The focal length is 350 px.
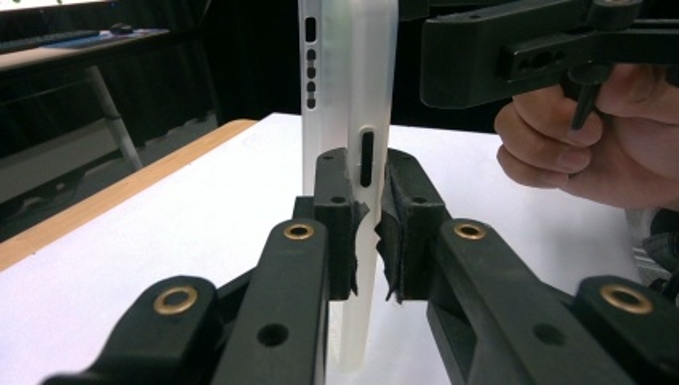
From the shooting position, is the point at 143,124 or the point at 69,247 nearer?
the point at 69,247

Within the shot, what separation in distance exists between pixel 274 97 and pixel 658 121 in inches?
51.26

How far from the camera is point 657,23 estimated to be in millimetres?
88

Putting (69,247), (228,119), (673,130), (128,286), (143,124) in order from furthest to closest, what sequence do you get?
1. (143,124)
2. (228,119)
3. (69,247)
4. (128,286)
5. (673,130)

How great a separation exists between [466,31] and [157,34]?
52.58 inches

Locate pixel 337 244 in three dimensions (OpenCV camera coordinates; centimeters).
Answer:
(0.0, 1.3, 8.6)

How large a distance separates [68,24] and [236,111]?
93.0 cm

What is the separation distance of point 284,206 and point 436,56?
0.301 m

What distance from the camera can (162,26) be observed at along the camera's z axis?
6.635 feet

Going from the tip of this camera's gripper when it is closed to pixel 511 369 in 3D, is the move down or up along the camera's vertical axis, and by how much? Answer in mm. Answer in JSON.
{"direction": "down", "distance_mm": 20}

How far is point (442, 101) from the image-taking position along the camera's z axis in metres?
0.095

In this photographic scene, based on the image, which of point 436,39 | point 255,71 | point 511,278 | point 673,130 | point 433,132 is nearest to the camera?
point 511,278

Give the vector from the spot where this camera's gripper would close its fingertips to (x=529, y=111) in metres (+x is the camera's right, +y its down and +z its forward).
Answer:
(0.083, -0.046, 0.057)

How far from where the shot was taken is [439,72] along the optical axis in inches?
3.56

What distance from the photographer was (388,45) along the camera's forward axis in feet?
0.276

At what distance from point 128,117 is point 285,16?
4.461ft

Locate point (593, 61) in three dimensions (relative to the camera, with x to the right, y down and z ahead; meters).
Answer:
(0.069, -0.035, 0.093)

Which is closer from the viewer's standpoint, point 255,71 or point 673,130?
point 673,130

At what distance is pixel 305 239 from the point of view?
0.074 m

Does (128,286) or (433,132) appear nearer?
(128,286)

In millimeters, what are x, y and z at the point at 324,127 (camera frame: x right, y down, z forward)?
(-5, -24, 128)

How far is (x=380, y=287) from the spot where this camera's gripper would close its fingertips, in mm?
170

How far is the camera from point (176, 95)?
2228 millimetres

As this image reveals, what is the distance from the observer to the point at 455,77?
0.293 ft

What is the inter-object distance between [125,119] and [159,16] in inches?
24.63

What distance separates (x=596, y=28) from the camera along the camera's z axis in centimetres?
9.0

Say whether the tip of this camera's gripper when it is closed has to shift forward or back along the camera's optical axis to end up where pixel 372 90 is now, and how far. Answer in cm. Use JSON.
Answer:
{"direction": "back", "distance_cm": 2.5}
